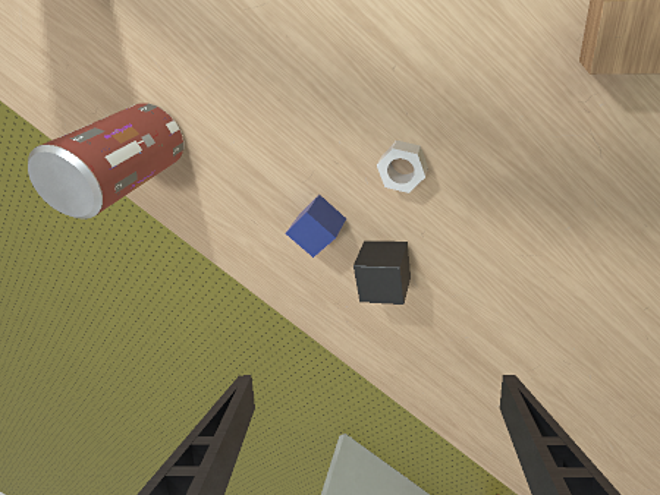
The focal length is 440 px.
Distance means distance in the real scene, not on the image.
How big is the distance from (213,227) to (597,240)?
0.399 meters

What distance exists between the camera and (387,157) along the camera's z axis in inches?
14.72

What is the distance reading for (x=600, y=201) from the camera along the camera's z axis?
1.170 ft

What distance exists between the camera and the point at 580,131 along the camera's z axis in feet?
1.085

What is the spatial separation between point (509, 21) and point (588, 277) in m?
0.247

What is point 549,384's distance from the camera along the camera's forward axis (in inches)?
19.34

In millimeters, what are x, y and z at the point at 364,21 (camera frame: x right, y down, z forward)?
(28, -180, 337)

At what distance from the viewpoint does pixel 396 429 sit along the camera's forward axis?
175.0 cm

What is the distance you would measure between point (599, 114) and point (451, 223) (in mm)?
154

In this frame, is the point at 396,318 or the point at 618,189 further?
the point at 396,318

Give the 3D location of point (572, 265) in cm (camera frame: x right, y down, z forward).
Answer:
(23.2, 1.7, 39.9)

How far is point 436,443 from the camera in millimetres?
1723

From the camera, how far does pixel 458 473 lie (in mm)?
1794

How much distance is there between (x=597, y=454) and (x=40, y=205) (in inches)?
70.25

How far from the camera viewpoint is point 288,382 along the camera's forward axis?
1786 millimetres
